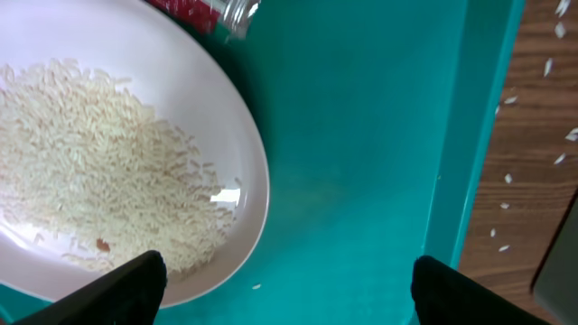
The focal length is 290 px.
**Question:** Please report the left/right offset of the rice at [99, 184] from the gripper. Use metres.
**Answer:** left: 0.100 m

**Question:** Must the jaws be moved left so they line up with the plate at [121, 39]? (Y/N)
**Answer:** Y

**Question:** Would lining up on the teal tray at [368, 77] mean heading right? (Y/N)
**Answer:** Y

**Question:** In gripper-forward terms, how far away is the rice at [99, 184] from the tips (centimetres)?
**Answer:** about 6.3 cm

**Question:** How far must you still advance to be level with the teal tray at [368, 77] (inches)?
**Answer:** about 3.1 in

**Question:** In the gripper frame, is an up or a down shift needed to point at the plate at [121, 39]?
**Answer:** up

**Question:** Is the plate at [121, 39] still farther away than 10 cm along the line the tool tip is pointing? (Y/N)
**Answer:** N

